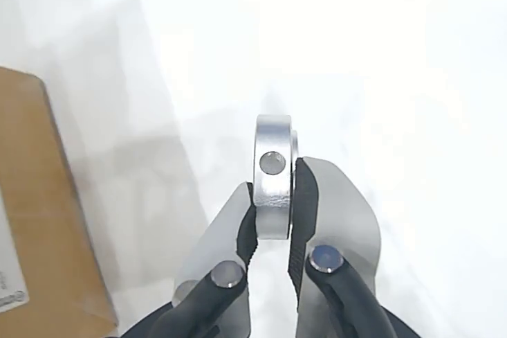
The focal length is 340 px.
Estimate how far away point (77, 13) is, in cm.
28.0
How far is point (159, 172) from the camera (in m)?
0.270
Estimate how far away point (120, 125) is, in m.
0.276
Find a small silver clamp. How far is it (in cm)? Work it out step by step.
Location: (276, 151)
Edges: (271, 238), (277, 115)
Size in pixels = √((277 − 271)² + (238 − 115)²) = 123 px
Physical size ≈ 4.2 cm
Depth = focal length × physical size ÷ size in pixels = 340 × 4.2 ÷ 123 = 11.6 cm
